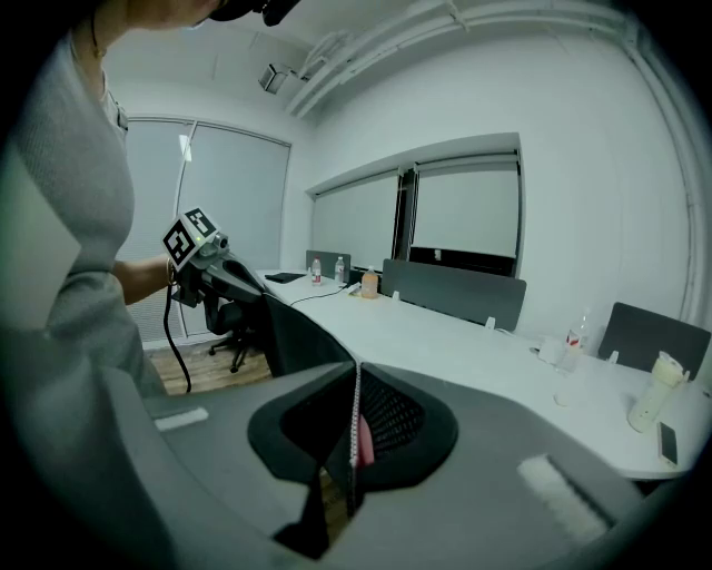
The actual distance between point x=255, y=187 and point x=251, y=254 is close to 74 centimeters.
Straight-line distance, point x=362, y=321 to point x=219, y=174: 196 centimeters.
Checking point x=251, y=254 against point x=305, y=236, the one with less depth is point x=251, y=254.
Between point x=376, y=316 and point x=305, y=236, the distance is 165 centimeters.
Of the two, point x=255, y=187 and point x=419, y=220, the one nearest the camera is point x=419, y=220.
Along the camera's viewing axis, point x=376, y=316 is 76 centimeters out.
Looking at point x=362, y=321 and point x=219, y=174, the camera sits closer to point x=362, y=321.
